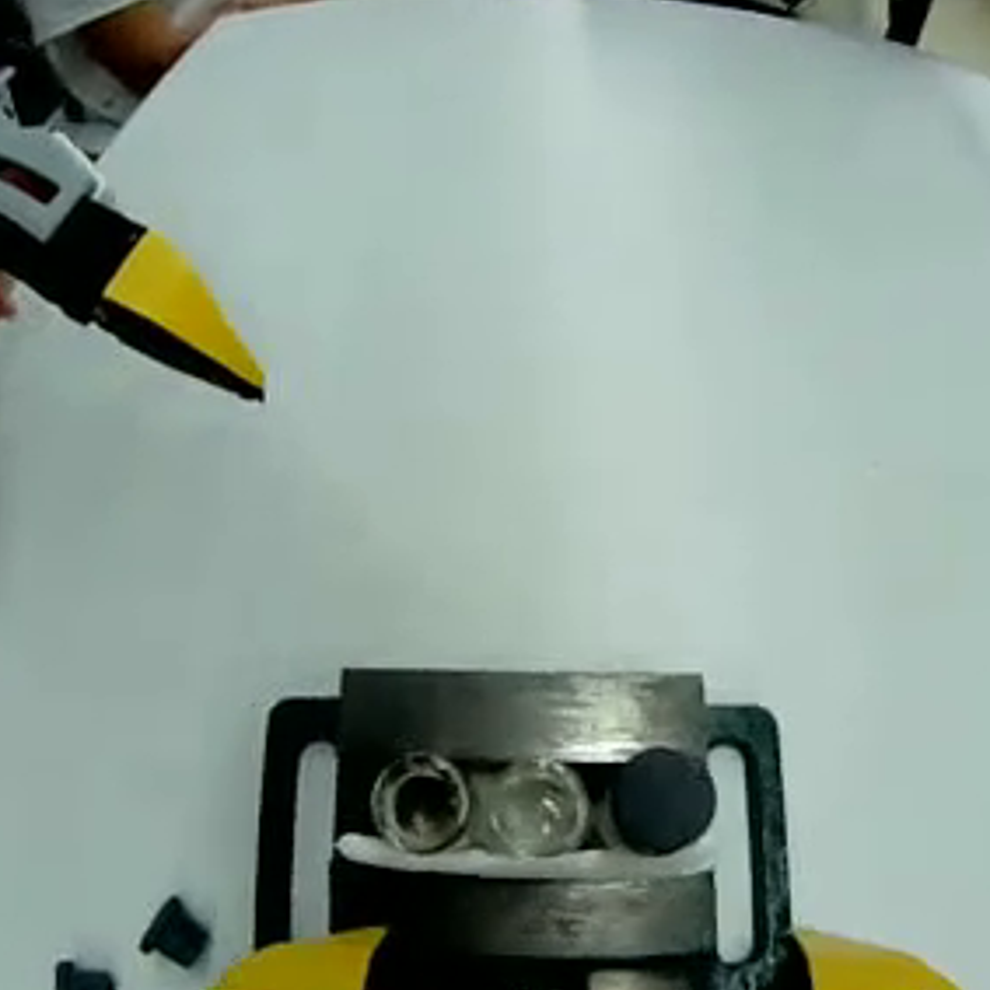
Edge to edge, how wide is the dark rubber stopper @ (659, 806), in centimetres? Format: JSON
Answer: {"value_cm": 1.8}
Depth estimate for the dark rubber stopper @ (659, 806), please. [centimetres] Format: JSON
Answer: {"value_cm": 12.6}
